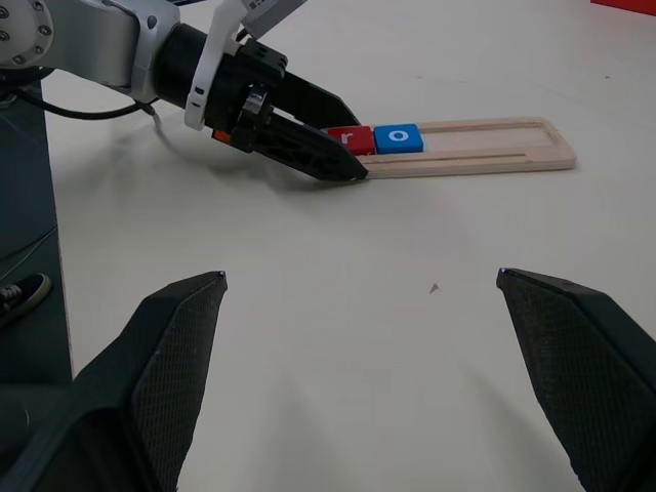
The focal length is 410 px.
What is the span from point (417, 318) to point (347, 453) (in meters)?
0.067

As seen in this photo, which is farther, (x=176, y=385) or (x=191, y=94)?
(x=191, y=94)

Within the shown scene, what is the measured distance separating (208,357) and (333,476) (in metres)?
0.079

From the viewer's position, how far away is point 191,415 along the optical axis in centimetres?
7.6

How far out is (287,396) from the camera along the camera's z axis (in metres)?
0.159

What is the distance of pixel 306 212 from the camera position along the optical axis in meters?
0.239

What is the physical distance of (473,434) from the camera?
5.64 inches

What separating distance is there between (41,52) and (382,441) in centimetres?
24.8

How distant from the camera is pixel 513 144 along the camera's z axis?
27.4cm

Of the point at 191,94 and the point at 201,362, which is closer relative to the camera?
the point at 201,362

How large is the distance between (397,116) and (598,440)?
0.281 meters

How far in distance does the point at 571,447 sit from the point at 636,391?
2.1cm

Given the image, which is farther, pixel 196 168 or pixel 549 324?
pixel 196 168

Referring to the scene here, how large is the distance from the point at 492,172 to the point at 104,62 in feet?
0.789

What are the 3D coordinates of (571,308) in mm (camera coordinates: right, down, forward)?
(46, 12, 75)

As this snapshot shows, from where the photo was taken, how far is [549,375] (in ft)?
0.266

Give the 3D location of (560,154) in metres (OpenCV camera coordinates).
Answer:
(0.153, -0.059, 0.258)

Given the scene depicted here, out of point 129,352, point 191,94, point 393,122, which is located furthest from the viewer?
point 393,122

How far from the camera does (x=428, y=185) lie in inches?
9.95

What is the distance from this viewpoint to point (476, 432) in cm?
14.3

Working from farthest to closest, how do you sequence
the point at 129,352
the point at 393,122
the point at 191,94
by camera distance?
1. the point at 393,122
2. the point at 191,94
3. the point at 129,352

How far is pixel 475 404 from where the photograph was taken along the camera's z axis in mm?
151

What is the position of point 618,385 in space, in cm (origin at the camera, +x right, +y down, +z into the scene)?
(4.6, 2.2, 6.2)
